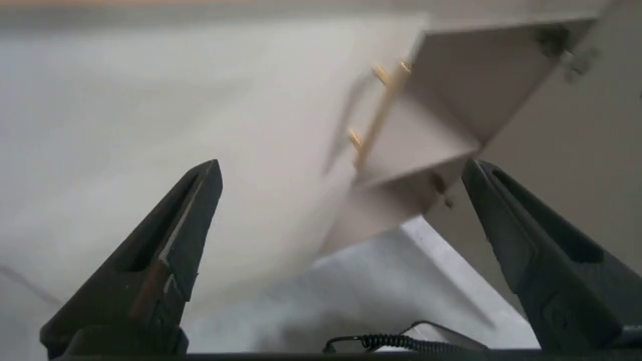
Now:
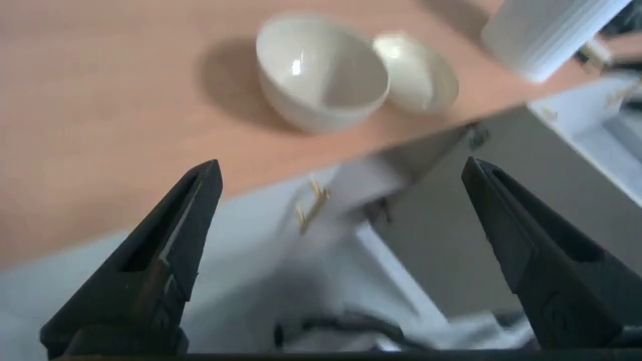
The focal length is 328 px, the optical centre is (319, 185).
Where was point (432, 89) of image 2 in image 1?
out of view
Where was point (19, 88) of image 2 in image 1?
out of view
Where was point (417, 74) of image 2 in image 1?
out of view
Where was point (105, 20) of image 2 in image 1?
out of view
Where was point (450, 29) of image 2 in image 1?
out of view
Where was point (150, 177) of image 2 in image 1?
out of view
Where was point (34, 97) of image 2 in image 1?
out of view
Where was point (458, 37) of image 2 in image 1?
out of view
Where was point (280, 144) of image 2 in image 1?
out of view
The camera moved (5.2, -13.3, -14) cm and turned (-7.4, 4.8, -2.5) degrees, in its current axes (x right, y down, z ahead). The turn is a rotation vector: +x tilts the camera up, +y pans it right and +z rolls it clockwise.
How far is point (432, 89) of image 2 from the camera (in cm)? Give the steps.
In image 1: out of view, so can't triangulate
Depth by eye ≈ 46.9 cm
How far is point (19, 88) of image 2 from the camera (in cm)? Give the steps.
In image 1: out of view, so can't triangulate
Depth by eye ≈ 28.0 cm
